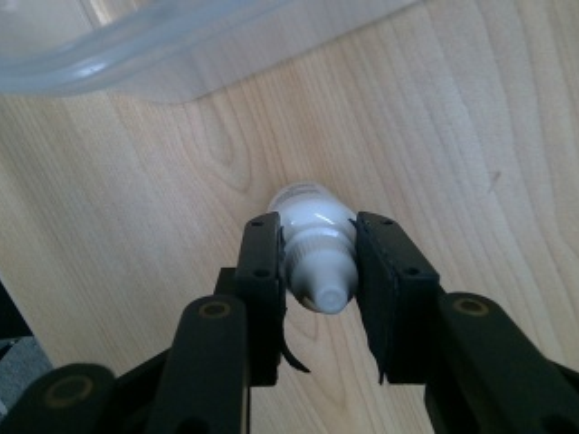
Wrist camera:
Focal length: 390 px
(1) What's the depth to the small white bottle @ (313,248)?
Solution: I'd say 9.5 cm.
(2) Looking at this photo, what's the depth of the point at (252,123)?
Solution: It's roughly 16.3 cm from the lens.
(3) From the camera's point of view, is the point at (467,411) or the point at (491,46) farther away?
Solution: That would be the point at (491,46).
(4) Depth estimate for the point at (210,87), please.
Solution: Somewhere near 15.9 cm.
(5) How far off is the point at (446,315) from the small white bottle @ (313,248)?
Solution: Somewhere around 3.5 cm.
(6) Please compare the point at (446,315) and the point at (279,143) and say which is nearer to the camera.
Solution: Pretty sure it's the point at (446,315).
